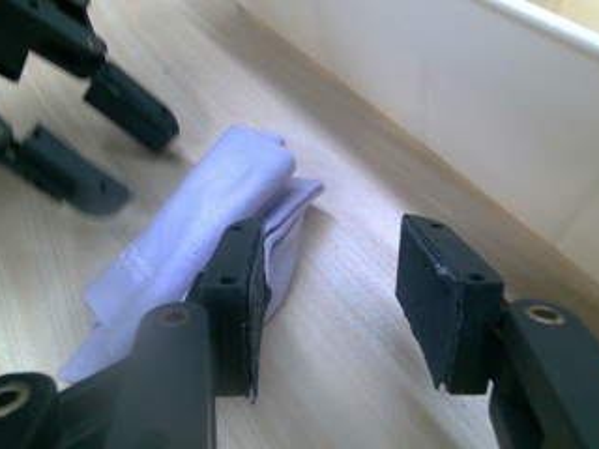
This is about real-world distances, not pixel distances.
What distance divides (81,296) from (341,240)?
4.26 inches

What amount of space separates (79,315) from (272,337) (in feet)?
0.266

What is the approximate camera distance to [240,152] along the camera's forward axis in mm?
145

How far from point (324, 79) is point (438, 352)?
5.90 inches

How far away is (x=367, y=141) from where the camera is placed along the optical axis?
17.2 centimetres

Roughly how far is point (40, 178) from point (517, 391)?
160 mm

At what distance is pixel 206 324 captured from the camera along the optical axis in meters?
0.065

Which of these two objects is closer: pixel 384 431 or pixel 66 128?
pixel 384 431

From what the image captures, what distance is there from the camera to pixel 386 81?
0.490 ft

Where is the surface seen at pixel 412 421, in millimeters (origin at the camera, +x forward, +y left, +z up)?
(120, -33, -58)

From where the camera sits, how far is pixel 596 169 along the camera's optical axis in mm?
94

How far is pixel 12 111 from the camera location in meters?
0.236

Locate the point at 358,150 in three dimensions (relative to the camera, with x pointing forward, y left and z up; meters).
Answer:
(0.171, -0.025, 0.031)

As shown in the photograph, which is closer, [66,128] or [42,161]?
[42,161]

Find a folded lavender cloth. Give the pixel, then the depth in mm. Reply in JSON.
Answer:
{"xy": [199, 216], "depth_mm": 135}

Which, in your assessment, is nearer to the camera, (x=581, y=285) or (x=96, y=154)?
(x=581, y=285)

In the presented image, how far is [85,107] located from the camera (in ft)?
0.735

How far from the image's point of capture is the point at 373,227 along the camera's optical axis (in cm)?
15.2
